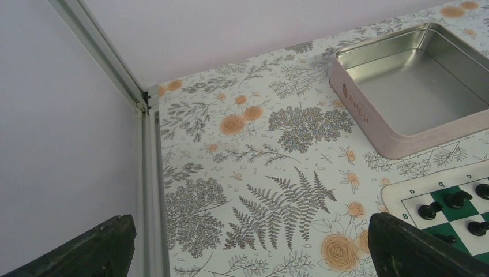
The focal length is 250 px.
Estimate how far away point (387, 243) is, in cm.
8.1
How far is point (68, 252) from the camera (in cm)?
6.4
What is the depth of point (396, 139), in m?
0.307
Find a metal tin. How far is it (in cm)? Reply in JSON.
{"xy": [410, 79], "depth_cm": 41.4}
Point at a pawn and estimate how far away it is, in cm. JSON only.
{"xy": [427, 210], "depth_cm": 28.9}
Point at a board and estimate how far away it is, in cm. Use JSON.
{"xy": [414, 193], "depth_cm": 31.2}
